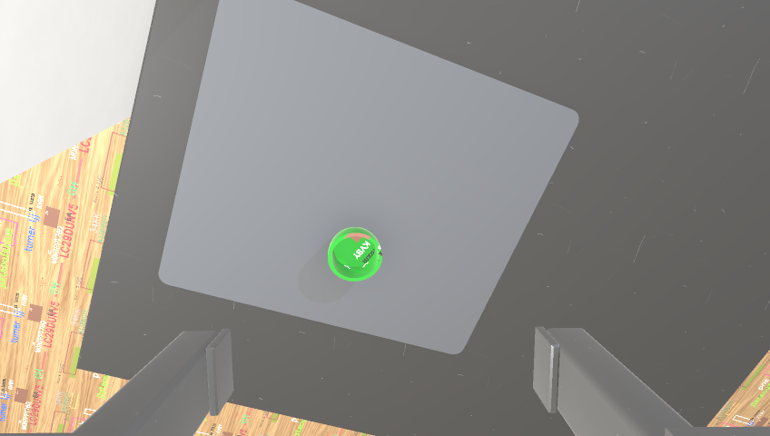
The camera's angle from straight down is 24°.
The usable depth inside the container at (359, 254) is 0.7 inches.
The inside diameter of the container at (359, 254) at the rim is 1.8 inches.
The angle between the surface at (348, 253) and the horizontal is 0°.
